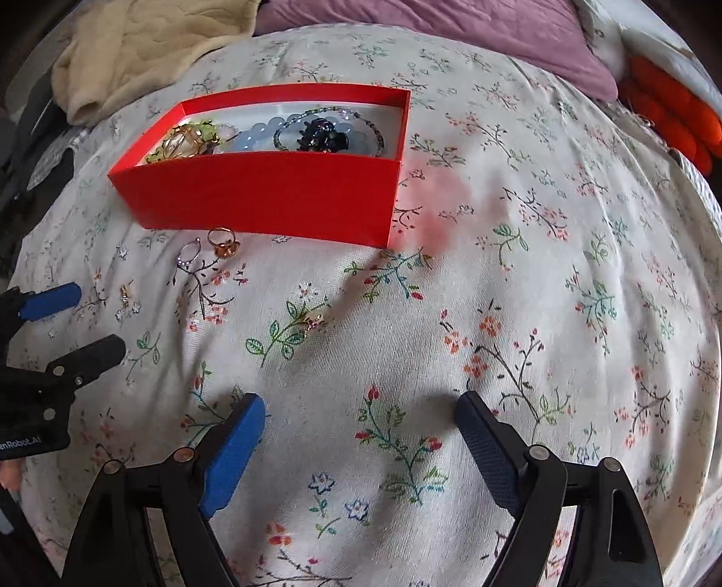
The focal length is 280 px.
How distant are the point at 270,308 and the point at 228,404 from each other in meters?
0.05

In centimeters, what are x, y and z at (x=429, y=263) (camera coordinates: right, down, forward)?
(3.4, -1.5, 13.7)

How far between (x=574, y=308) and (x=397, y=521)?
14.2cm

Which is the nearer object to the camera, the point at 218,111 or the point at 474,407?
the point at 474,407

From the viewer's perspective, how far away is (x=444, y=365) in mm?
114

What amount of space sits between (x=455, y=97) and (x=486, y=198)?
164 millimetres

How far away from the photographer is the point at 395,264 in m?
0.14

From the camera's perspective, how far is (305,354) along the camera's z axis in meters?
0.12

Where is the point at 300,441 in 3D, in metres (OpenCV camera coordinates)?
(-0.025, 0.059, 0.103)

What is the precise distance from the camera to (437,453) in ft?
0.32

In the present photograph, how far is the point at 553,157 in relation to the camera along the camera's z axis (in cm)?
19.8

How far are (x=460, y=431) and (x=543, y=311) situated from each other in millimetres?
78

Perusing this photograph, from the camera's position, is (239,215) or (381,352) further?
(239,215)

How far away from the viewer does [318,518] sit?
0.277 ft

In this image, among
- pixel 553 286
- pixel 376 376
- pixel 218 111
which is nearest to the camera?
pixel 376 376

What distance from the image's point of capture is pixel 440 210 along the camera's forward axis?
164 millimetres

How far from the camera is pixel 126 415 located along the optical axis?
0.329 ft

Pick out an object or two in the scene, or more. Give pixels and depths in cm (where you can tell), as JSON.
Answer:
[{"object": "silver ring", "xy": [190, 256]}, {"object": "purple pillow", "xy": [452, 23]}, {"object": "red box", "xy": [267, 198], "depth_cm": 13.0}, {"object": "floral sheet", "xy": [544, 272], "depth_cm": 13.7}, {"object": "gold ring", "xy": [222, 245]}]
